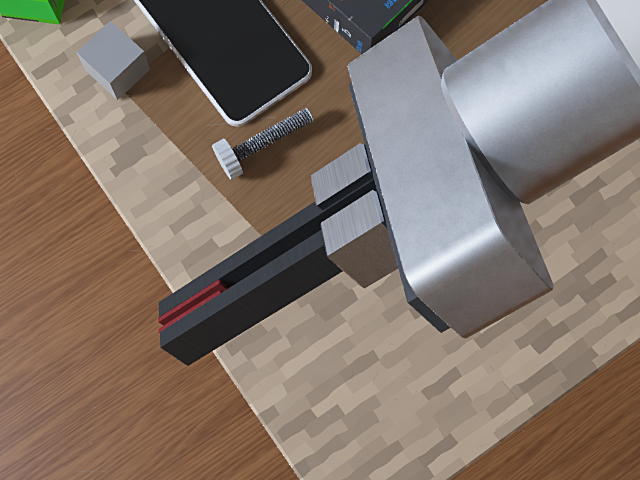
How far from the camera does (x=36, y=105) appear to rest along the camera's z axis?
166.2cm

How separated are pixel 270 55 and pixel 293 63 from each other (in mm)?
18

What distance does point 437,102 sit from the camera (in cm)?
40.9

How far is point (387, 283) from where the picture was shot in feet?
2.536

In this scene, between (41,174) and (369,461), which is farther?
(41,174)

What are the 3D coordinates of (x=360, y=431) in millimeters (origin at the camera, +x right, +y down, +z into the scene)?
(28, 134, 748)

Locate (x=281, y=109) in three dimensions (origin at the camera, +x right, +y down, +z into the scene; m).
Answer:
(-0.029, -0.098, 0.799)

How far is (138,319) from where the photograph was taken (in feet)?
5.212

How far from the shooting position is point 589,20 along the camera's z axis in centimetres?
37.1

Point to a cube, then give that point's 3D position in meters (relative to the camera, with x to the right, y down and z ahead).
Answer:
(114,60), at (-0.148, -0.129, 0.769)

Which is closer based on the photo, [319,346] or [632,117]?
[632,117]

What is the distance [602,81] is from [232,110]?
45.2 cm

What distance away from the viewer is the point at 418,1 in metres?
0.798

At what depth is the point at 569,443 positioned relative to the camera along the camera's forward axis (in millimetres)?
1560

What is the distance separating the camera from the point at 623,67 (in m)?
0.367

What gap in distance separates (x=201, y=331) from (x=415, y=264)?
12.0 cm

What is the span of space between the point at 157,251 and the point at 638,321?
351mm

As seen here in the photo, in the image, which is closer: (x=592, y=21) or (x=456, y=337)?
(x=592, y=21)
